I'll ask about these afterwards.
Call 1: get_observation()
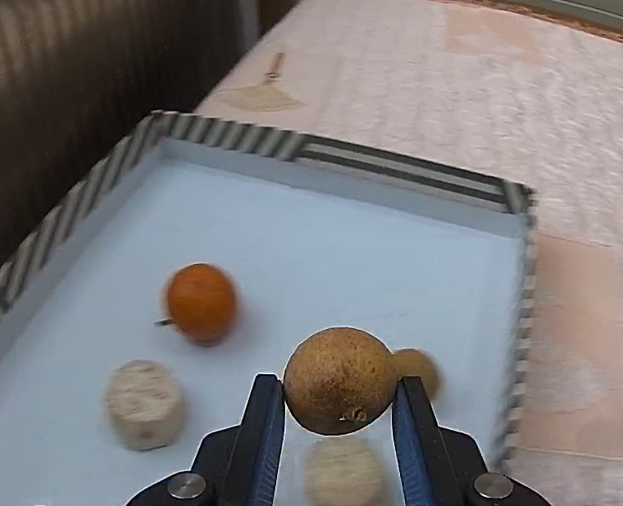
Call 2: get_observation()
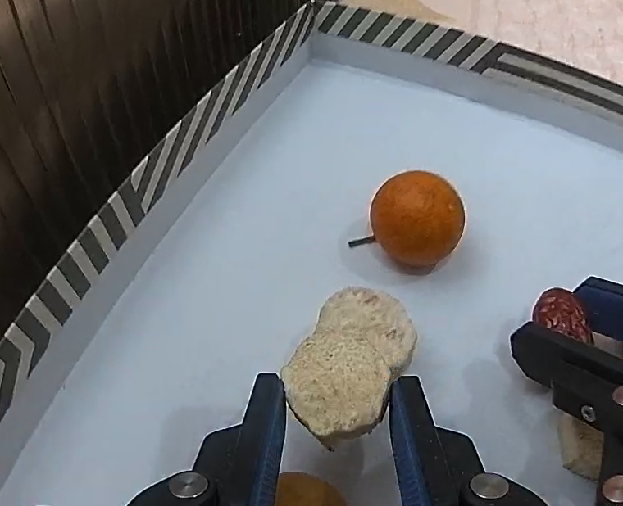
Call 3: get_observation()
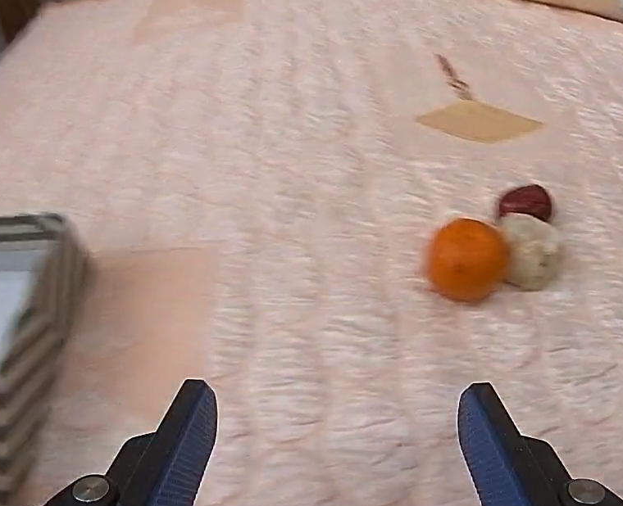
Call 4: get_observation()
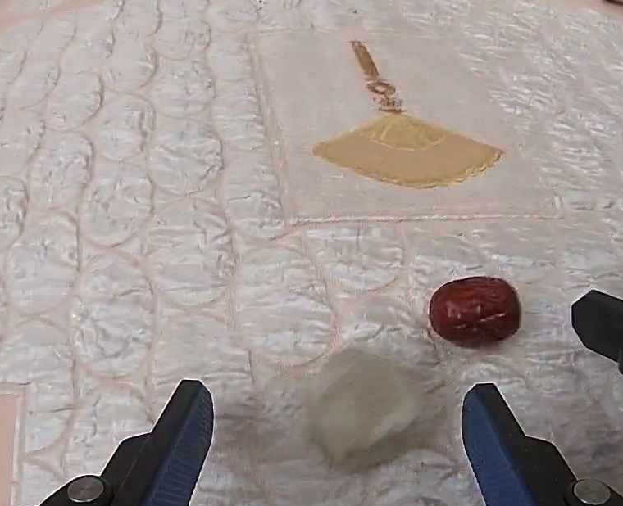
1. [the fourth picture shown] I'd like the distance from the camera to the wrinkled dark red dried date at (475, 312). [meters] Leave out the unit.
0.138
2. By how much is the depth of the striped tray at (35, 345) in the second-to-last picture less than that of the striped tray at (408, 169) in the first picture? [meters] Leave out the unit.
0.090
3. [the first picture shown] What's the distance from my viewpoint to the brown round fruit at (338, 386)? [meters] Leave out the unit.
0.111
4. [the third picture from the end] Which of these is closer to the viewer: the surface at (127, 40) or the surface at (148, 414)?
surface at (148, 414)
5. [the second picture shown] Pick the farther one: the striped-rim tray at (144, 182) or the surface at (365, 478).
striped-rim tray at (144, 182)
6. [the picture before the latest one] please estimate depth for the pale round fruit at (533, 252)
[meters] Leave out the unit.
0.188
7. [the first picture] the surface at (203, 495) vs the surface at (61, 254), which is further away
surface at (61, 254)
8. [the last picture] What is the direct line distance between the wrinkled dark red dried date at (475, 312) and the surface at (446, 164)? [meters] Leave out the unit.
0.077
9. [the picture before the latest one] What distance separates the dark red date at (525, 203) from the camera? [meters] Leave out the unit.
0.209
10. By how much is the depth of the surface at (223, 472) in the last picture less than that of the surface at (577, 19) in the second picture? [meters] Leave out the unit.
0.198
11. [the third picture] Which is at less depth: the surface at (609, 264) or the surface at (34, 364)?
surface at (34, 364)
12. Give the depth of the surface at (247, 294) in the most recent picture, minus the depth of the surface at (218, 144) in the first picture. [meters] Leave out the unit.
-0.135
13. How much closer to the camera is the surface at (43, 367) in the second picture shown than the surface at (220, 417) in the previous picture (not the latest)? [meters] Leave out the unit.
0.029
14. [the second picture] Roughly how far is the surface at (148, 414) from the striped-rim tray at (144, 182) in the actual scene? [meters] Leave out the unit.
0.078
